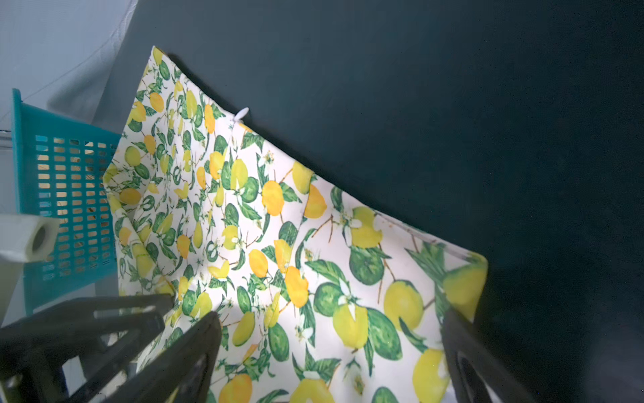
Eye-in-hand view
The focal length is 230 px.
Input: How far must the jaws travel forward to reach the level of the teal basket located at 70,195?
A: 11.8 cm
B: 20.5 cm
C: 6.8 cm
Output: B
Input: Are my fingertips within 20 cm of the printed skirt located at 278,244?
A: Yes
B: No
Output: A
Input: teleop check: sideways distance from claw to the teal basket located at 70,195?
A: left: 33.8 cm
B: right: 33.8 cm
Output: A
